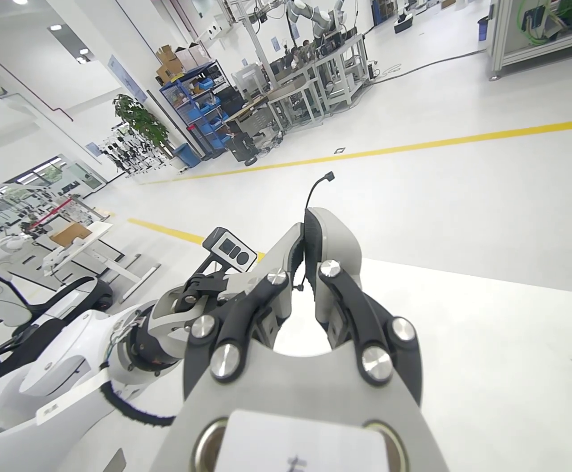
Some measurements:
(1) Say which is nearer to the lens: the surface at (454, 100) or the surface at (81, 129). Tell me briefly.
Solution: That would be the surface at (454, 100).
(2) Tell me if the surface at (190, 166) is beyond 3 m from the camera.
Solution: Yes.
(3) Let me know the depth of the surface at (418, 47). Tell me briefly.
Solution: 3.91 m or so.
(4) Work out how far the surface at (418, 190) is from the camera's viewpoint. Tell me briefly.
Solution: It's about 1.50 m away.
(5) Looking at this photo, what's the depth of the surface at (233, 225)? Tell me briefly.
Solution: About 2.27 m from the camera.
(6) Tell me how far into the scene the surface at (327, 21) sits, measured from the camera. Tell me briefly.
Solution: Around 2.84 m.
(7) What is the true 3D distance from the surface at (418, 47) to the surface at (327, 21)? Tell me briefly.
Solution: Somewhere around 2.27 m.
